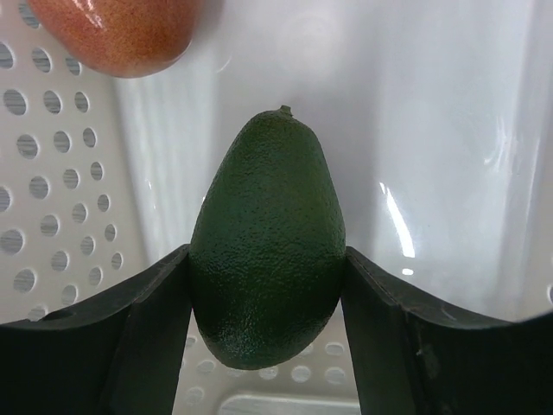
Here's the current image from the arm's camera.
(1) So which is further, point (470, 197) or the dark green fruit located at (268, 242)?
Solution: point (470, 197)
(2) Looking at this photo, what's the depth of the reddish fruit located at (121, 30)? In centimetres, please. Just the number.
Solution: 10.7
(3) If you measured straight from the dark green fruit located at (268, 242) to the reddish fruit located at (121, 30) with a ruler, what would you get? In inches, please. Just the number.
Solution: 3.2
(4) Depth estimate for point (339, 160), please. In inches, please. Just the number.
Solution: 6.0
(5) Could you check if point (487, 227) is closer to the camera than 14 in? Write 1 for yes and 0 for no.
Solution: 1
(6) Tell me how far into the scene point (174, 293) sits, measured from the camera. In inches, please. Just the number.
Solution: 4.5
